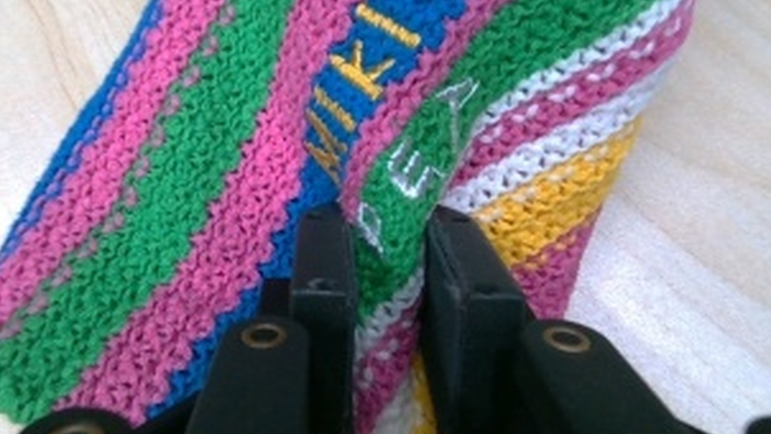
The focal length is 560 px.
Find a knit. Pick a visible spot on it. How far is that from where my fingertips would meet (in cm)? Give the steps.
Where the fingertips would meet: pixel (370, 239), depth ≈ 11.2 cm
Knit: pixel (396, 57), depth ≈ 8.5 cm
Ahead = object depth − fingertip depth = 8.5 − 11.2 = -2.7 cm
Right of the fingertips ≈ 0.2 cm
Down from the fingertips ≈ -2.9 cm
Straight-line distance = √(ahead² + right² + down²) = √((-2.7)² + 0.2² + (-2.9)²) = 4.0 cm
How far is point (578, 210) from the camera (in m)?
0.091
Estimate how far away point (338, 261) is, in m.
0.078
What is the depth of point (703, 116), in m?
0.123
